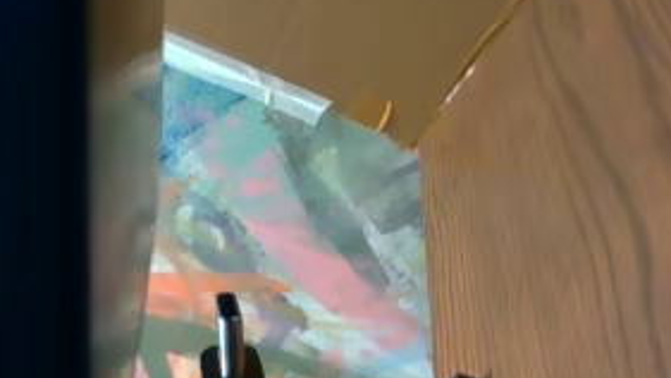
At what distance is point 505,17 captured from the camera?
77.1cm

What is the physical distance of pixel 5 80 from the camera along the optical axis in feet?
0.117

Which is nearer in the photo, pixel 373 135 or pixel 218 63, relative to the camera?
pixel 218 63

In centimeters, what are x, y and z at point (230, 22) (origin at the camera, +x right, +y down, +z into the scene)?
(-10.9, -16.8, 78.9)

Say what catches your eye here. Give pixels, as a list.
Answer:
- thin black charger cable (225, 357)

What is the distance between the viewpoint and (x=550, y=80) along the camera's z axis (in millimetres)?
646

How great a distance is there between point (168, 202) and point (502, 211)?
0.479 m

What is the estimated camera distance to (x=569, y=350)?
486 mm

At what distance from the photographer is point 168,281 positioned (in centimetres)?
105.7

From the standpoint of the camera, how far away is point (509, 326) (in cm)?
55.6

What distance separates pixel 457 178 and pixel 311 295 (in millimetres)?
384

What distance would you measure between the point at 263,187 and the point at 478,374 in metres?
0.444

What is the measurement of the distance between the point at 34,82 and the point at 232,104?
843 mm

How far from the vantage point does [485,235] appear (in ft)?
2.089

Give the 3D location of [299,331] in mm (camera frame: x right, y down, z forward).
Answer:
(-54, 203, 1104)

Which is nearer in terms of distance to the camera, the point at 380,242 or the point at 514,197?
the point at 514,197

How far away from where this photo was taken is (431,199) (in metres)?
0.766

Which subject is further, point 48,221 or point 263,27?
point 263,27
